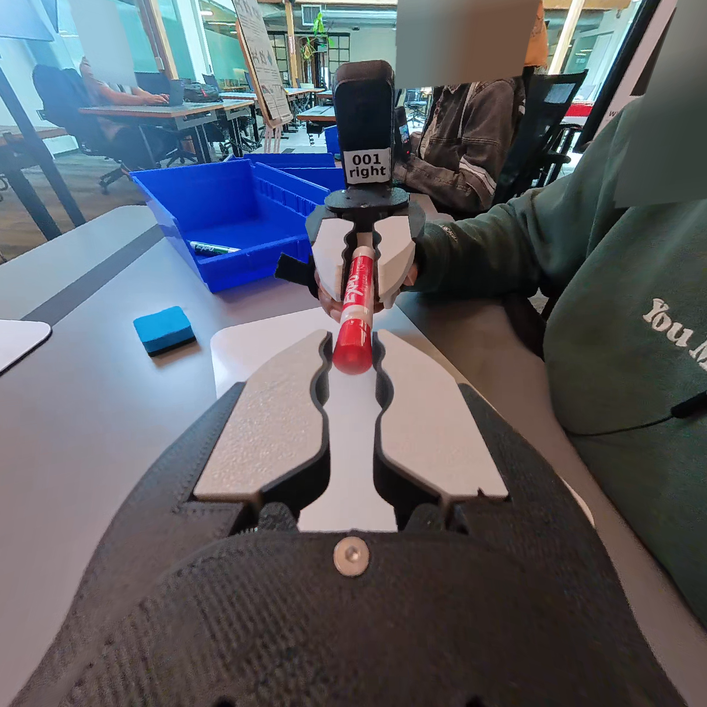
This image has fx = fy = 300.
depth at the red marker located at (354, 306) (inches) = 6.1
measured depth of the blue eraser located at (164, 329) (inches) = 12.5
the blue bin located at (229, 214) distance to camera (inches) = 23.8
depth of the whiteboard located at (245, 344) (inches) = 13.0
